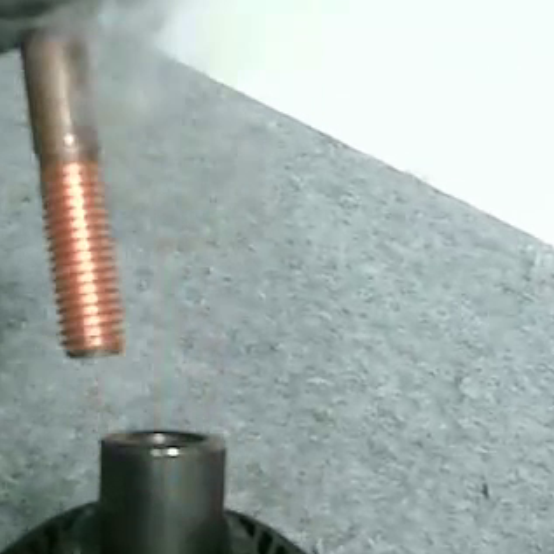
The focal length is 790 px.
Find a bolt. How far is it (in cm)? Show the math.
Pixel: (74, 219)
Opposite edges: (51, 33), (96, 355)
Size in the image = √((96 − 51)² + (355 − 33)²) = 325 px
Real size ≈ 4.6 cm
Distance from the camera = focal length × real size / size in the image = 790 × 4.6 / 325 = 11.2 cm
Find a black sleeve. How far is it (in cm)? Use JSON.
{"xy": [163, 542], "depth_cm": 11.6}
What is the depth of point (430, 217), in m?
0.425
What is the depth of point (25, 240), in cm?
33.8
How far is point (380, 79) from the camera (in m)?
0.450
